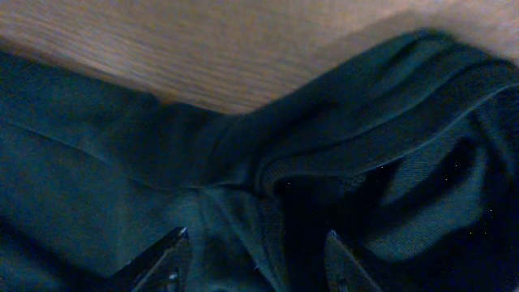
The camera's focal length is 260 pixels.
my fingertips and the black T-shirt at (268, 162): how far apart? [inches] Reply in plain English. 1.4 inches away.
